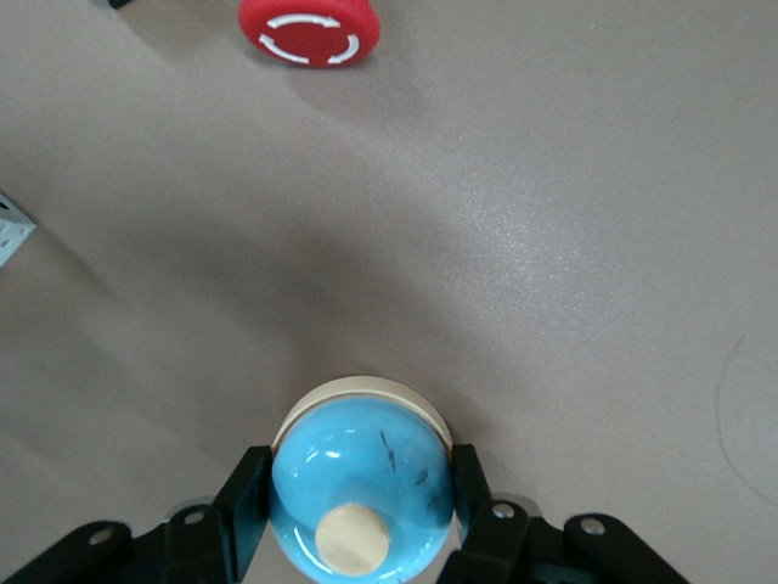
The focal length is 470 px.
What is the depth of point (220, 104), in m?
0.150
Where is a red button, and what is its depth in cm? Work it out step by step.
Location: (308, 28)
Edges: (244, 34), (381, 34)
Apparent span = 381 - 244 = 137 px
Physical span: about 3.7 cm
Depth = focal length * physical span / apparent span = 470 * 3.7 / 137 = 12.7 cm
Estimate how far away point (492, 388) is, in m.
0.162
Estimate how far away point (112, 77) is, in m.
0.148
